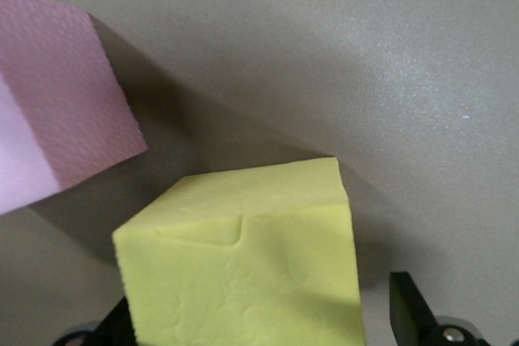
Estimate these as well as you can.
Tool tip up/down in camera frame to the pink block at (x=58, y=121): up
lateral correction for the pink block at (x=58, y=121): left: 6.0 centimeters
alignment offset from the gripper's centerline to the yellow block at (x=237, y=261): left: 0.6 centimeters / up: 3.6 centimeters
